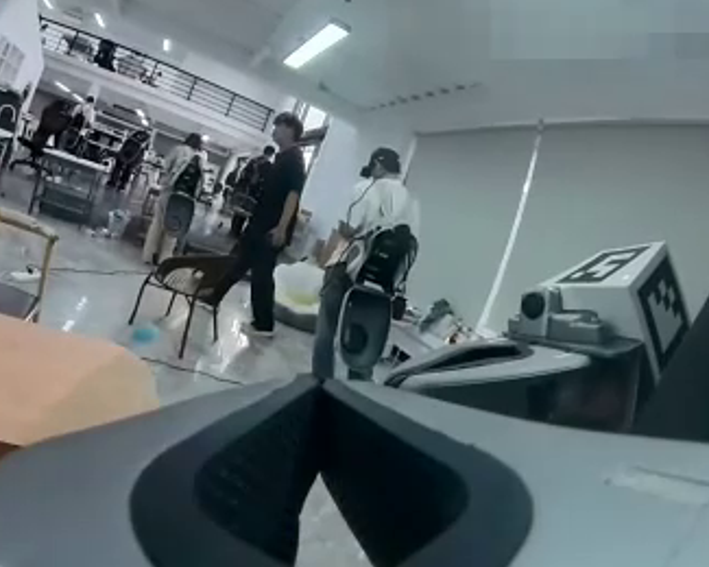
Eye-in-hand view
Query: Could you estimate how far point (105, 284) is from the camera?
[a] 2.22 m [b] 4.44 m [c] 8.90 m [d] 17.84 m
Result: [a] 2.22 m
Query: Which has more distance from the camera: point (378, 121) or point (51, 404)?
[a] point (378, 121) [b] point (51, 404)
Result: [a] point (378, 121)
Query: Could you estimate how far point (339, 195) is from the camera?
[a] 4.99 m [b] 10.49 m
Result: [a] 4.99 m
